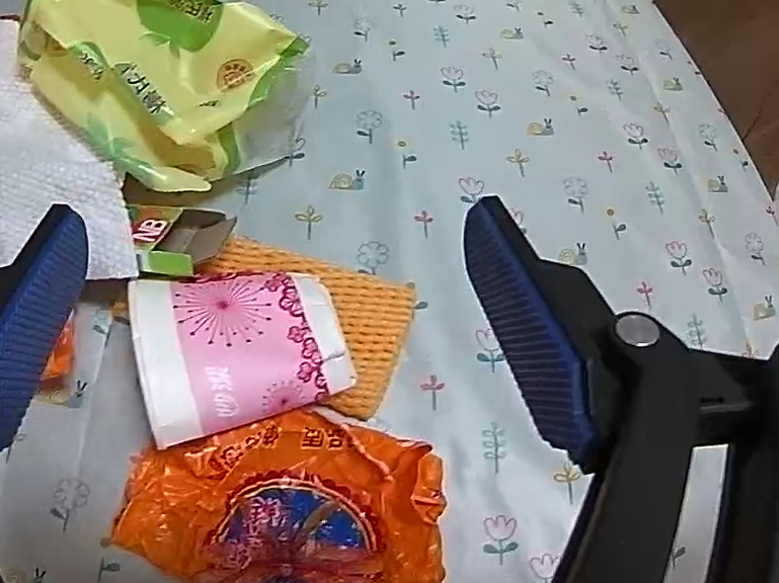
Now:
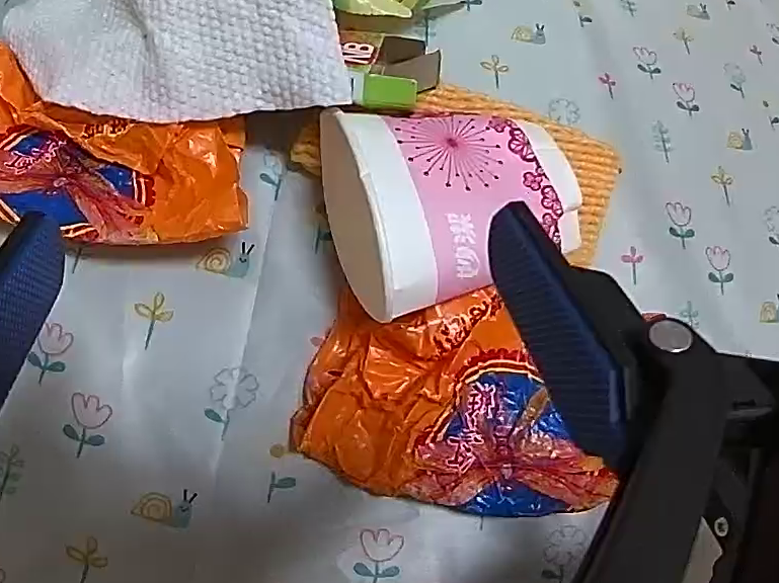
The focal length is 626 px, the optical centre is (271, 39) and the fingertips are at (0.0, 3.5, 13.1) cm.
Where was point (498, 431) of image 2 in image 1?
[282, 536]
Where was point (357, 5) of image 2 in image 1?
[161, 183]
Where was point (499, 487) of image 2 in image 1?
[278, 582]
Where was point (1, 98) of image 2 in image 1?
out of view
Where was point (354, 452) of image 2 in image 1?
[157, 547]
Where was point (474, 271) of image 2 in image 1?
[233, 412]
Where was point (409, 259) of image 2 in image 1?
[171, 404]
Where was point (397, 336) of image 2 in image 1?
[182, 459]
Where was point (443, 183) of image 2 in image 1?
[206, 341]
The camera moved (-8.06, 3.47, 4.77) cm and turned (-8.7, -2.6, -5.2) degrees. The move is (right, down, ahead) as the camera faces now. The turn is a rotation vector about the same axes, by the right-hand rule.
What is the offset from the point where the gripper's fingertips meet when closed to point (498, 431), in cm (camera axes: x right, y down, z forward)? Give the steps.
In image 1: (282, 536)
Lens distortion: too large to triangulate
Depth ≈ 16.8 cm
Right of the camera ≈ 7.6 cm
Down from the camera ≈ 13.0 cm
From the fingertips = (right, down, depth) − fingertips = (7.6, 13.0, 16.8) − (0.0, 3.5, 13.1) = (7.6, 9.5, 3.7) cm
Is that point where the fingertips would close? no
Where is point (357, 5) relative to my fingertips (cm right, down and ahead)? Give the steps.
In image 1: (161, 183)
Lens distortion: small
Corrected for the turn = (161, 183) rotated by (8.7, 2.6, 5.2) degrees = (184, 76)
Shift in x = 184 − 357 = -173 px
Pixels from centre = 184 − 271 = -87 px
Depth = (focal length × move right − pixels from centre × move ahead) ÷ shift = (626 × (-8.06) − (-87) × 4.77) ÷ (-173) = (-5045.56 − (-414.99)) ÷ (-173) = -4630.57 ÷ (-173) = 26.8 cm
Right of the camera = (x − centre x) × depth ÷ focal length = (357 − 271) × 26.8 ÷ 626 = 3.7 cm
Down from the camera = (y − centre y) × depth ÷ focal length = (5 − 39) × 26.8 ÷ 626 = -1.5 cm
From the fingertips = (right, down, depth) − fingertips = (3.7, -1.5, 26.8) − (0.0, 3.5, 13.1) = (3.7, -5.0, 13.7) cm
Is that point where the fingertips would close? no
